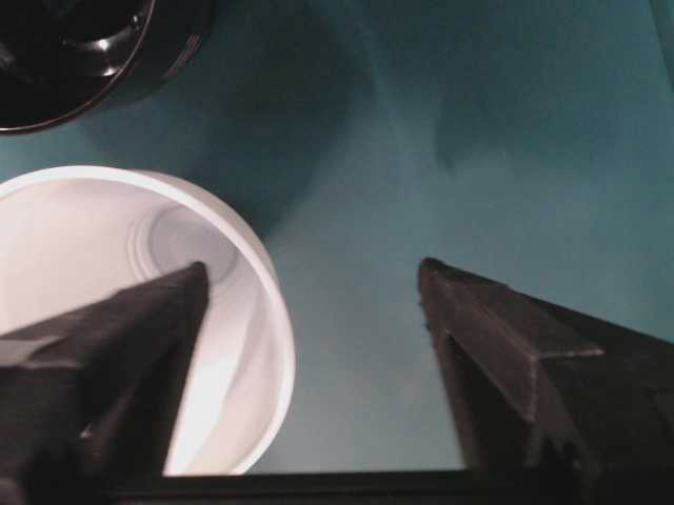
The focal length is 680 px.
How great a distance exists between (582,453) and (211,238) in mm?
152

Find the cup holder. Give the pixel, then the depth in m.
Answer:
(73,53), 0.184 m

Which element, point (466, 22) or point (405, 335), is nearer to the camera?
point (466, 22)

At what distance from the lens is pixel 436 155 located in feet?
0.669

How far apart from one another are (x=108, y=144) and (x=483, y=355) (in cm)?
13.9

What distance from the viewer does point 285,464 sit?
0.789 ft

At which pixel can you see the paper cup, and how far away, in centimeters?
(95, 222), 18.3 centimeters

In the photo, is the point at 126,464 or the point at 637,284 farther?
the point at 637,284

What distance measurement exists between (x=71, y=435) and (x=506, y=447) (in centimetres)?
7.1

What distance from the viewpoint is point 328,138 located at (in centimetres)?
20.3

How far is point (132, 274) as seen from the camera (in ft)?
0.686

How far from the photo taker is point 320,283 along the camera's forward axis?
21.8 cm

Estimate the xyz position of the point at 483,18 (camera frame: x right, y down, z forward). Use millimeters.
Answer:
(42, -68, 191)

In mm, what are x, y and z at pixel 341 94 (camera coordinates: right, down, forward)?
(3, -49, 199)

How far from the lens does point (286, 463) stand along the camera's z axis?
240mm

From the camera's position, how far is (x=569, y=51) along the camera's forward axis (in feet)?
0.635

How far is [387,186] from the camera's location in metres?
0.207

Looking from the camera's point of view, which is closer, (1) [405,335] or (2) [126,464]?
(2) [126,464]

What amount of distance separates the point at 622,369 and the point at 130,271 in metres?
0.155
